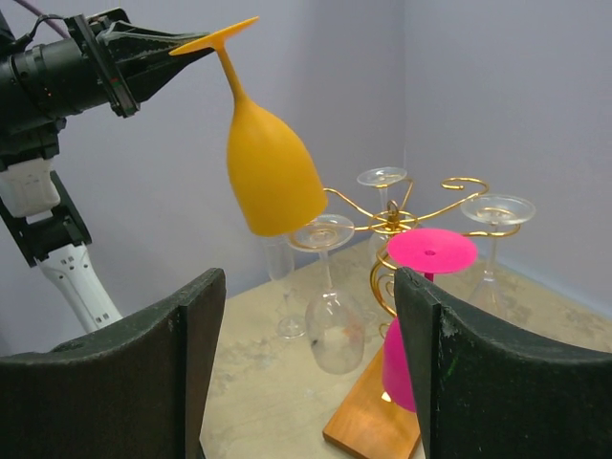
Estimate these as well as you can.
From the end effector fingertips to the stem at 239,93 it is 21.3 centimetres.
